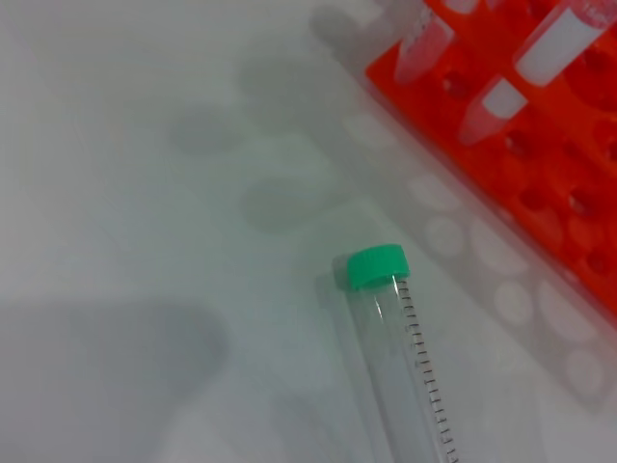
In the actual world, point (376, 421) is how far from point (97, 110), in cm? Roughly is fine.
14 cm.
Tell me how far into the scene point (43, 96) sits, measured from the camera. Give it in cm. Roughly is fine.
20 cm.
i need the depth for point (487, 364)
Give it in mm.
210 mm.
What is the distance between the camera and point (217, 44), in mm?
227 mm.
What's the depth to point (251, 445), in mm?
176 mm.
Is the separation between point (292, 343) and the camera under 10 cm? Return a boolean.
False
